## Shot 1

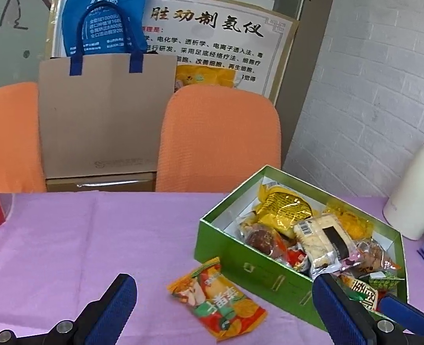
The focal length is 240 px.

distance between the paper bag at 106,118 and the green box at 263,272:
61.7 cm
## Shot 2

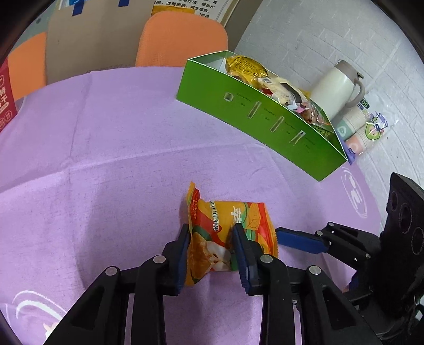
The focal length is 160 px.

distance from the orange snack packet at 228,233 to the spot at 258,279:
5.3 cm
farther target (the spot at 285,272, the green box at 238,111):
the green box at 238,111
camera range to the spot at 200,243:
10.6 cm
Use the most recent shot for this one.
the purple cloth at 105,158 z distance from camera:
13.4 cm
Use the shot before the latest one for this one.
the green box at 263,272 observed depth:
24.3 cm
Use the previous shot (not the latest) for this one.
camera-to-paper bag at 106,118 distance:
65.6 cm
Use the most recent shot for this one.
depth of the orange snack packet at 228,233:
11.9 cm
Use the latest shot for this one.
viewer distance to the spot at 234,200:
16.4 cm
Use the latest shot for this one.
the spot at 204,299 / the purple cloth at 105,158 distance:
15.3 cm
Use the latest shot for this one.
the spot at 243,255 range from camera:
8.4 cm
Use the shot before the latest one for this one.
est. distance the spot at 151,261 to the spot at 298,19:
102.3 cm
